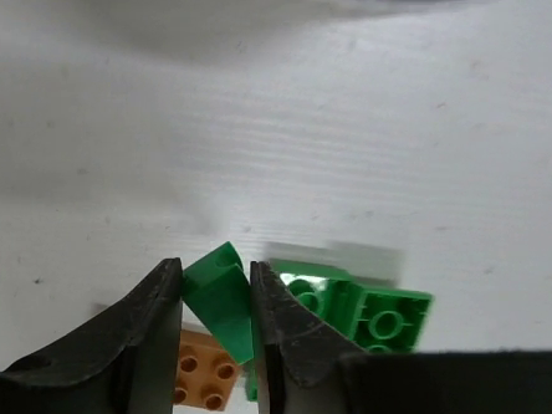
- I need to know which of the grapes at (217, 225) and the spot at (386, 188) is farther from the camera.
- No grapes in view, so I can't say.
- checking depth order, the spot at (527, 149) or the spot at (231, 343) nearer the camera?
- The spot at (231, 343) is closest.
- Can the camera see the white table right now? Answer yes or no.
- yes
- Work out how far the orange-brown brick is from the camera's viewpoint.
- Approximately 0.202m.
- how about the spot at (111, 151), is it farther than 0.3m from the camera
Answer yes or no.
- no
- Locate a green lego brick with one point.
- (220, 308)
